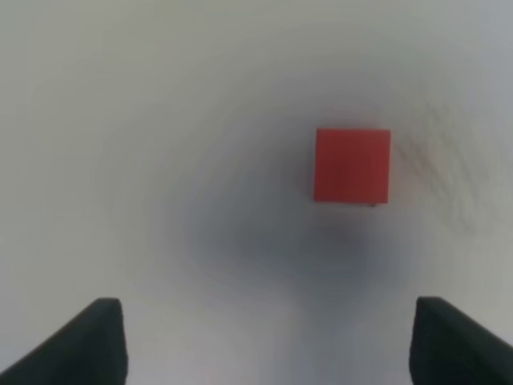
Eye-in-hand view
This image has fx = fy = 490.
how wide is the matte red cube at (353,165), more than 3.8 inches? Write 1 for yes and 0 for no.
0
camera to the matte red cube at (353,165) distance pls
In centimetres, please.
27.0 centimetres.
